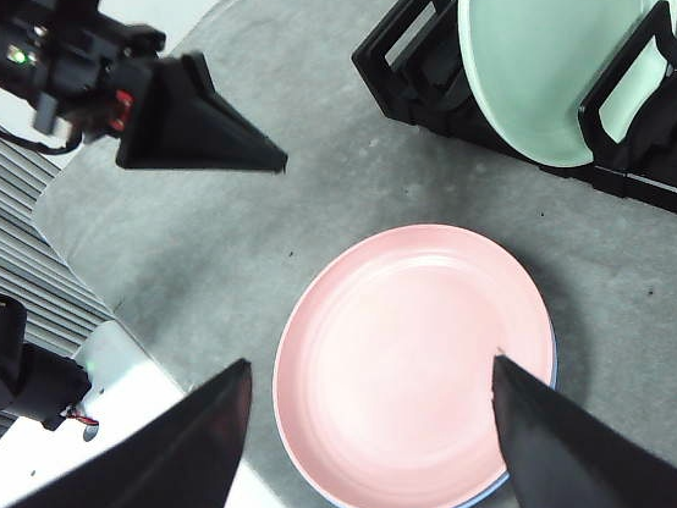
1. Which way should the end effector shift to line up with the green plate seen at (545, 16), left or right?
right
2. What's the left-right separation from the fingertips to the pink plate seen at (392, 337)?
right 0.017 m
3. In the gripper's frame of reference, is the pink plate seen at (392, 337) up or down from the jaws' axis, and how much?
down 0.142 m
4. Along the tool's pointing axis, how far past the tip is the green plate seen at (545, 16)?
~0.295 m
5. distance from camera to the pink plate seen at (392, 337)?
~0.411 m
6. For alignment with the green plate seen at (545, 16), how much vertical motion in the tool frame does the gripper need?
up 0.080 m
